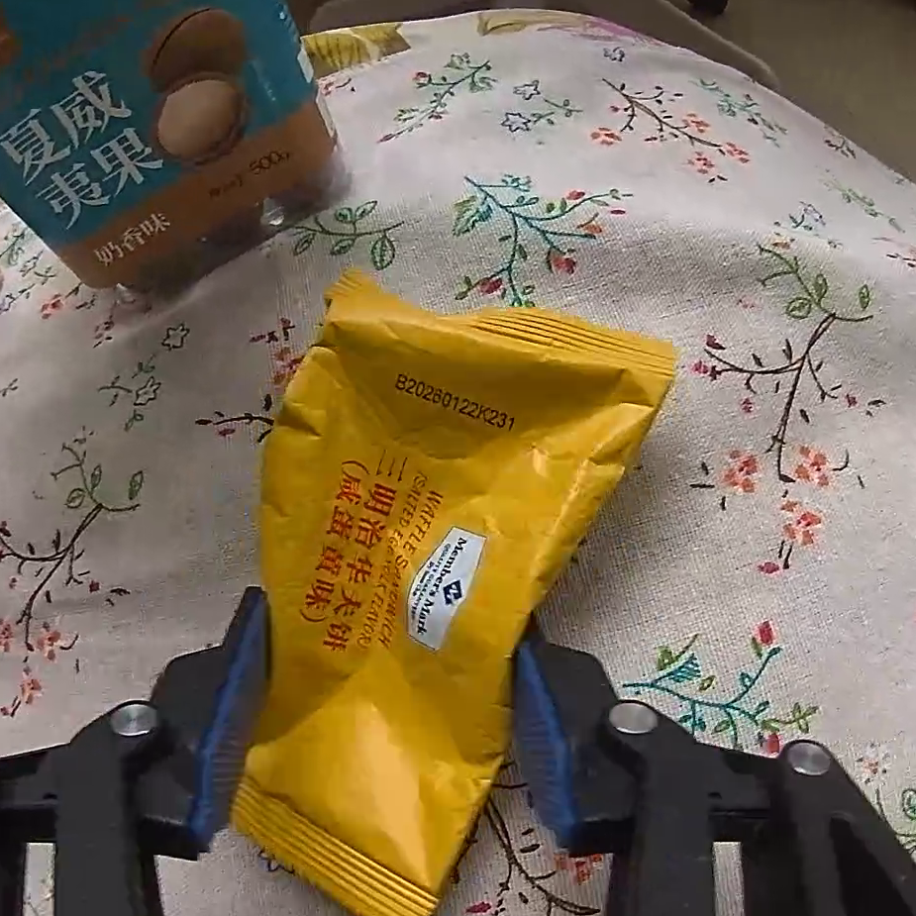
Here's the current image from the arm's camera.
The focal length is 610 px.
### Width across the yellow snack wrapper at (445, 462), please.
2.1 inches

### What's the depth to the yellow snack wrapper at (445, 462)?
4.6 inches

